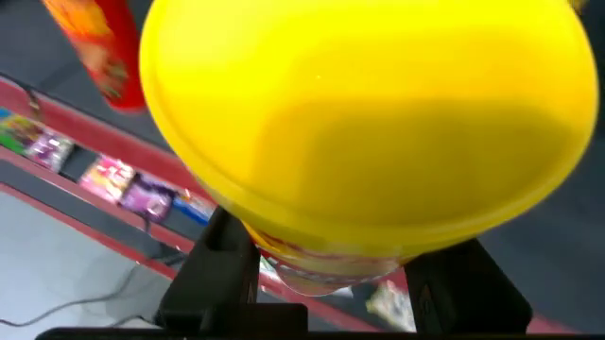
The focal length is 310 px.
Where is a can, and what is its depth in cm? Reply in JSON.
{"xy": [95, 22], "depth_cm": 27.4}
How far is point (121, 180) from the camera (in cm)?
76.6
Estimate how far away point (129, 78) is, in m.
0.33
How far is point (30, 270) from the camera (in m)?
1.11
